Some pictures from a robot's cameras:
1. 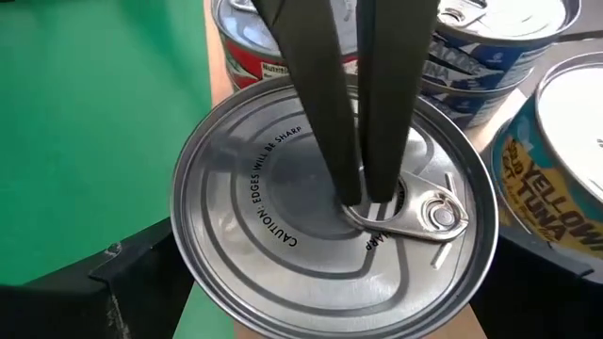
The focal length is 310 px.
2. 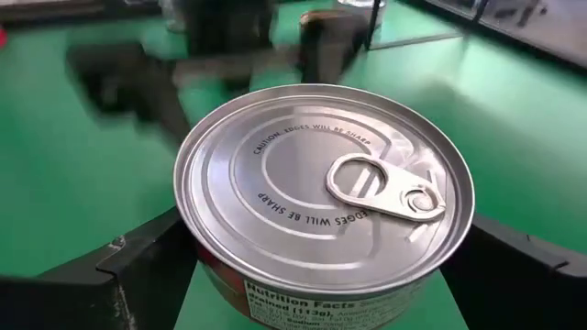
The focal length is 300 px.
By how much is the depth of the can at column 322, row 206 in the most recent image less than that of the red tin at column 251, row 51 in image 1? 2.0 inches.
